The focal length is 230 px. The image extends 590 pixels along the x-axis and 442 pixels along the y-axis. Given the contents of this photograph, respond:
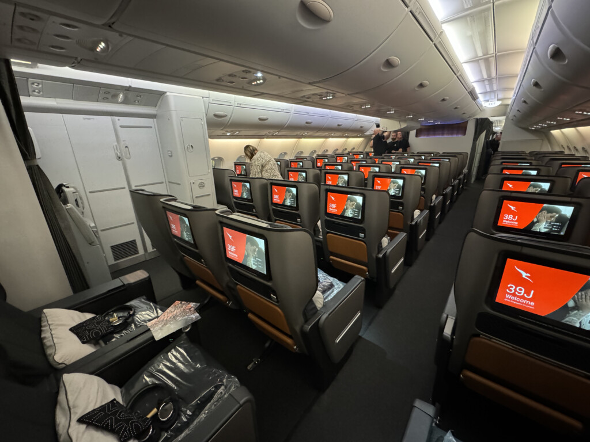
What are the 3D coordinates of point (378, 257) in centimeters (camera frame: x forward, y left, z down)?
(232, -85, 37)

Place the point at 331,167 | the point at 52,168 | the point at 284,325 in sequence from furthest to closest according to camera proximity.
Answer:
1. the point at 331,167
2. the point at 52,168
3. the point at 284,325

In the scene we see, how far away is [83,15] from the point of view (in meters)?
1.31

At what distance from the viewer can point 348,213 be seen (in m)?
2.33

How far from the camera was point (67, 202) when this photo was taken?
266 cm

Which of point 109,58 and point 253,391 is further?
point 109,58

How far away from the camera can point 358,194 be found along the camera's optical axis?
2217mm

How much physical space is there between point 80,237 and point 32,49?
171 cm

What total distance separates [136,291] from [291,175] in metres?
3.45

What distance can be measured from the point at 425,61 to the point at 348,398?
3663 mm

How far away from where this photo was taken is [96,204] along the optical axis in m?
3.72

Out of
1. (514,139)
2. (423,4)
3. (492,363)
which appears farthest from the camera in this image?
(514,139)

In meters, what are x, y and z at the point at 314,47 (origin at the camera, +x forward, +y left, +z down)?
(1.95, -0.17, -1.47)

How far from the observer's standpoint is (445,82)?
3926 millimetres

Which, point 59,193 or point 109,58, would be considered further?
point 59,193

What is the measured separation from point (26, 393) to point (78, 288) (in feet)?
6.80

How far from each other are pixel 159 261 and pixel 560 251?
4.77 m

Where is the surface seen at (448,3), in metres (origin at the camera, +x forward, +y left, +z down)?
(2.69, -1.79, -2.54)

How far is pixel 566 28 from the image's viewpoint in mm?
1638

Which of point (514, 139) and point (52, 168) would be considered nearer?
point (52, 168)

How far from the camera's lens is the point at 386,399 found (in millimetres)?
1672

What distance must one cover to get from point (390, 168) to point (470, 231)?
3513 mm

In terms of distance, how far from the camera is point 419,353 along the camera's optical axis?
2018 millimetres
